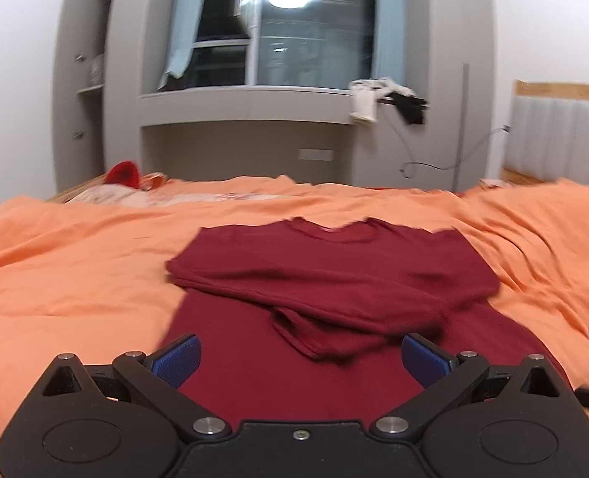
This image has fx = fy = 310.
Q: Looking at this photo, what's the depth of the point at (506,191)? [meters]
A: Depth: 0.70 m.
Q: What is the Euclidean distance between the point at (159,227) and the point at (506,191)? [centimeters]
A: It's about 84 cm.
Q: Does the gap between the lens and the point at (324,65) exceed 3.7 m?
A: no
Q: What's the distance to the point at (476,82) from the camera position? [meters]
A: 1.66 m from the camera.
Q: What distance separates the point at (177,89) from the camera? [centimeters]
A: 177 cm, roughly.
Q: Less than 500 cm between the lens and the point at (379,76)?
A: yes
